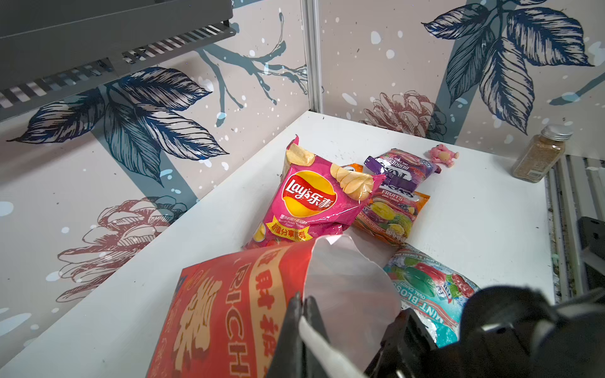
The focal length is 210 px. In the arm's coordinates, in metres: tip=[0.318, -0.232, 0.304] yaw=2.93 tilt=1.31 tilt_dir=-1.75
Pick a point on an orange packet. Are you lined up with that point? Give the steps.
Orange packet: at (392, 216)
Going straight down, the gripper lands: below the image
Gap right in the image ≈ 0.157 m
Gap up in the image ≈ 0.243 m
Image right, in the arm's axes = (cos(yaw), sin(yaw)) = (cos(2.93), sin(2.93)) = (-0.978, 0.210)
Image up, in the arm's axes = (-sin(yaw), cos(yaw)) = (-0.210, -0.978)
Move = gap right · image right + gap up · image up = 0.157 · (-0.978, 0.210) + 0.243 · (-0.210, -0.978) = (-0.205, -0.205) m
Target = tip + move = (0.318, -0.232) + (-0.205, -0.205) = (0.113, -0.437) m
Length of the move = √((-0.205)² + (-0.205)²) = 0.290 m
Lined up (within 0.02 m)? 0.290 ≥ 0.02, so no
